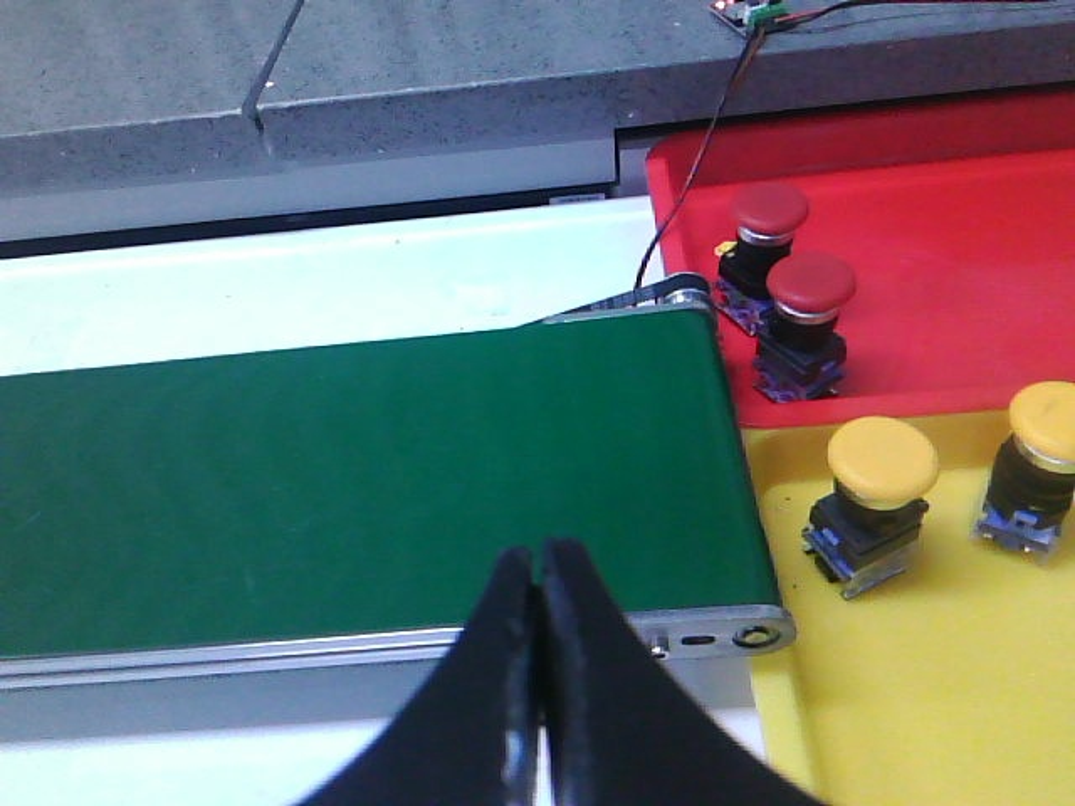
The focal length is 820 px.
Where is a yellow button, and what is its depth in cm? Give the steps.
Position in the image: (882, 460)
Opposite edges: (846, 423), (919, 495)
Span in the image = √((919 - 846)² + (495 - 423)²) = 103 px
Actual span ≈ 3.6 cm
Distance from the camera = focal length · actual span / span in the image = 820 · 3.6 / 103 = 28.7 cm
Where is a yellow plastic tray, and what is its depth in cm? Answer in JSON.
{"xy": [924, 689], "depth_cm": 31.2}
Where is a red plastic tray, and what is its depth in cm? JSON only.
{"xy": [946, 200], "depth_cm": 50.8}
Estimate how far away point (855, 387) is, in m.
0.414
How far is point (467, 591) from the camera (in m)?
0.295
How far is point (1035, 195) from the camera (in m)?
0.500
